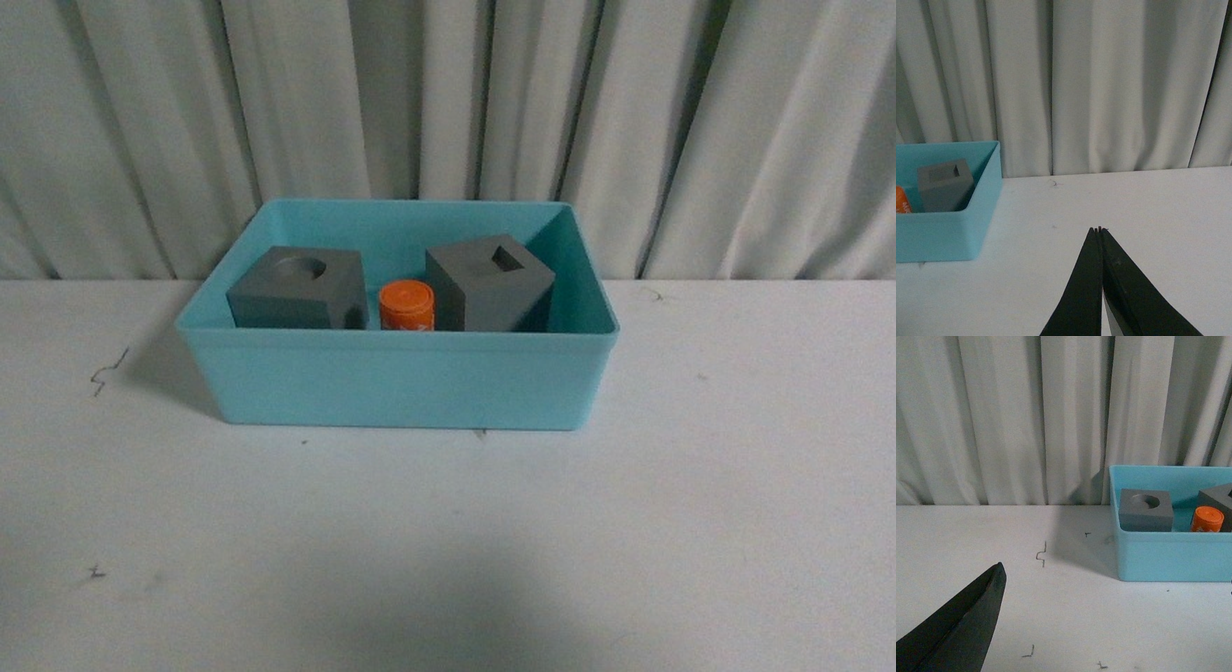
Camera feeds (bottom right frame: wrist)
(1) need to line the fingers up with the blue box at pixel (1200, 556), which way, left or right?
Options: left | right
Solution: right
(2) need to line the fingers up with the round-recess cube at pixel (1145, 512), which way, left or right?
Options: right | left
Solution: right
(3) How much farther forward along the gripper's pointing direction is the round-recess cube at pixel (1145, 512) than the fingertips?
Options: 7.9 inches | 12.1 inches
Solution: 12.1 inches
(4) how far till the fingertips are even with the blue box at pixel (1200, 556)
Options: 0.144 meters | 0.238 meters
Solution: 0.238 meters
